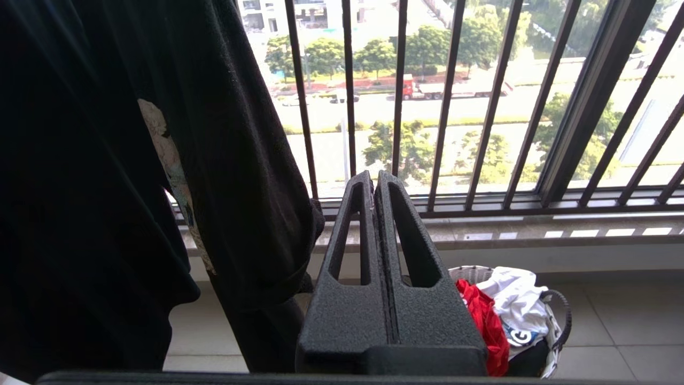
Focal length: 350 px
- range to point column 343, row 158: 107.3 centimeters.
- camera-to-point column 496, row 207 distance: 114.3 centimeters.
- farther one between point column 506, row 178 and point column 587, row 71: Point column 506, row 178.
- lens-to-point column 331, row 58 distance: 85.6 centimeters.
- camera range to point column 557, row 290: 124.7 centimeters.
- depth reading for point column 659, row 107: 93.8 centimeters.
